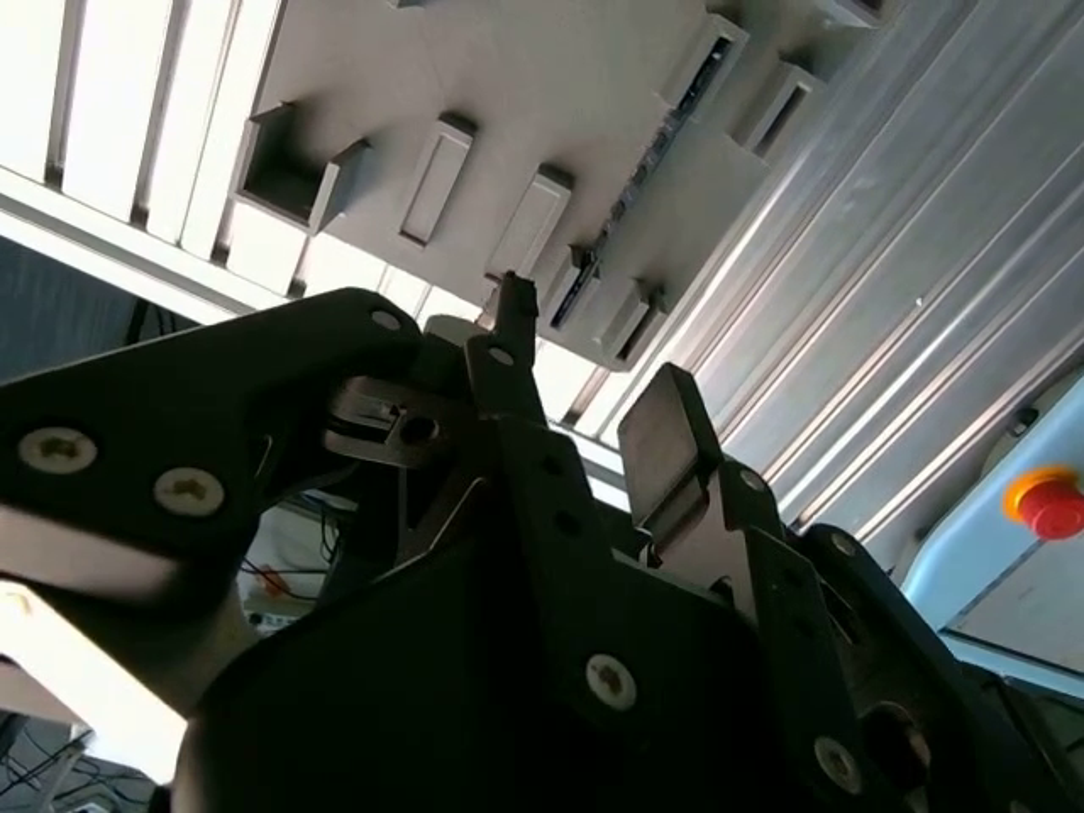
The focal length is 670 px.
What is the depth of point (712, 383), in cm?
35.8
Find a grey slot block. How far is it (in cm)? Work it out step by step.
Position in the image: (449, 143)
Edges: (408, 238), (460, 120)
Size in the image = sqrt((460 - 408)^2 + (238 - 120)^2) = 129 px
Physical size ≈ 5.7 cm
Depth = focal length * physical size / size in the image = 670 * 5.7 / 129 = 29.6 cm
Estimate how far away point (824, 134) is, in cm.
28.9
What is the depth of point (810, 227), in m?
0.31
